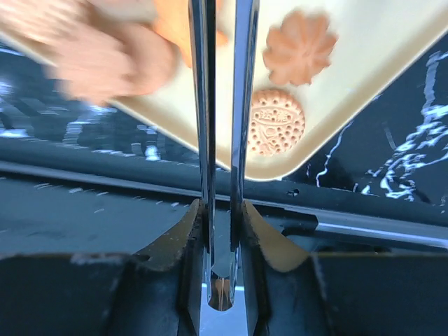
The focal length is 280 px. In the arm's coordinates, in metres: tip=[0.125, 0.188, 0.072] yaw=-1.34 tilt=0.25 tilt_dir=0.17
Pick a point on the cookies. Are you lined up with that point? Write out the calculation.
Cookies: pixel (277, 122)
Spot straight below the gripper: (222, 140)
Error right in the picture ≈ 0.038 m
Error up in the picture ≈ 0.019 m
Picture right, in the arm's axes = (cos(yaw), sin(yaw)) = (cos(-1.34), sin(-1.34)) = (0.229, -0.973)
Picture up, in the arm's axes = (-sin(yaw), cos(yaw)) = (0.973, 0.229)
Move = error right · picture right + error up · picture up = 0.038 · (0.229, -0.973) + 0.019 · (0.973, 0.229) = (0.027, -0.033) m
Target = tip + move = (0.125, 0.188) + (0.027, -0.033) = (0.152, 0.155) m
Distance to move = √(0.027² + (-0.033)²) = 0.043 m
Lined up (within 0.02 m)? 0.043 ≥ 0.02, so no
